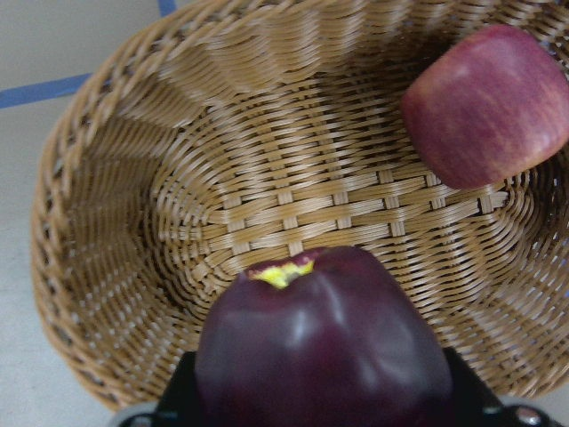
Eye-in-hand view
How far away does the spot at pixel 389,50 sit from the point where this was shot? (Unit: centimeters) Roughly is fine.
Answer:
Roughly 22 cm
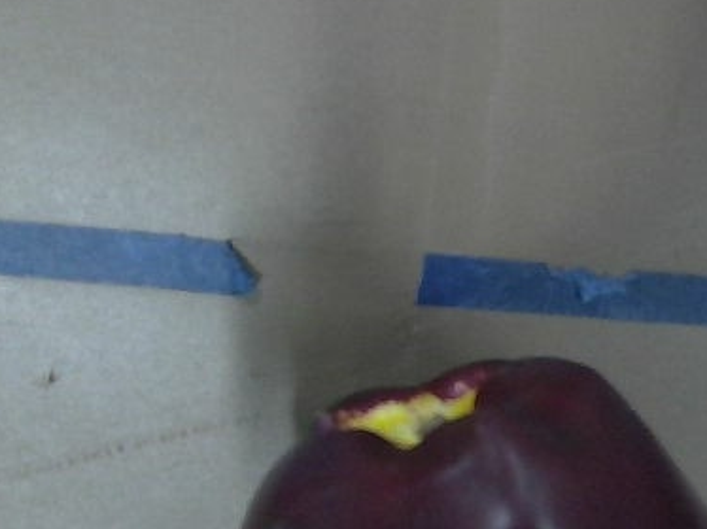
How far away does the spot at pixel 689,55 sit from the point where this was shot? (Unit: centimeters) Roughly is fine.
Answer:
Roughly 14 cm
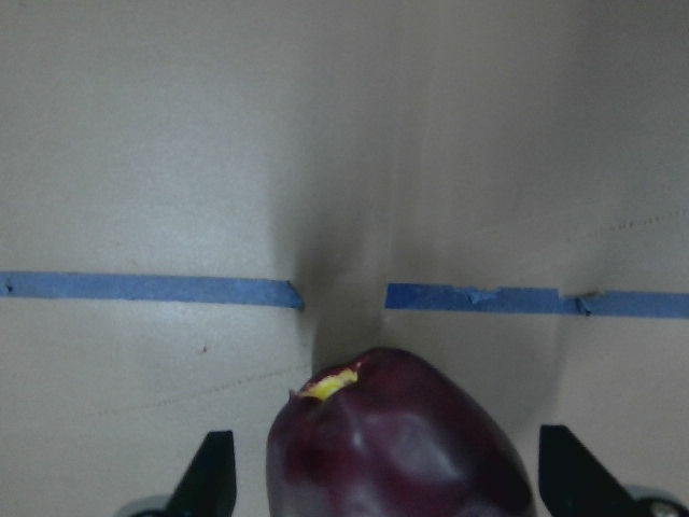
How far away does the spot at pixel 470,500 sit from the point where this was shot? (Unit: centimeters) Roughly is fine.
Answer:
Roughly 13 cm
